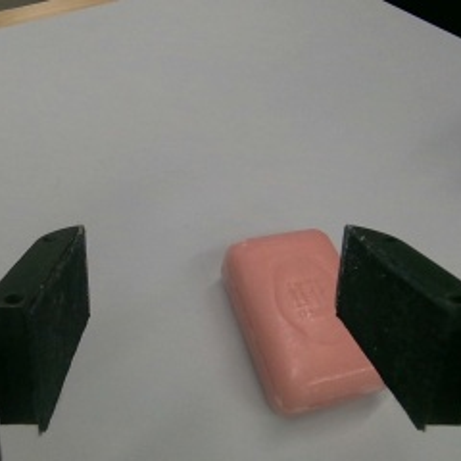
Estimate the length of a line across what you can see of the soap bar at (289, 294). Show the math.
Actual size: about 7.8 cm
Edges: (269, 235), (328, 406)
Apparent size = sqrt((328 - 269)^2 + (406 - 235)^2) = 181 px
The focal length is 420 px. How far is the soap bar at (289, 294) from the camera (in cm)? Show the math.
Distance = focal length * actual size / apparent size = 420 * 7.8 / 181 = 18.1 cm
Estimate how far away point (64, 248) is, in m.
0.09
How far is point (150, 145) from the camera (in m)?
0.28
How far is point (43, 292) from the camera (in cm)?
7.3
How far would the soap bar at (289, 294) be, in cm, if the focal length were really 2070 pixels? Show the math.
Distance = focal length * actual size / apparent size = 2070 * 7.8 / 181 = 89.2 cm
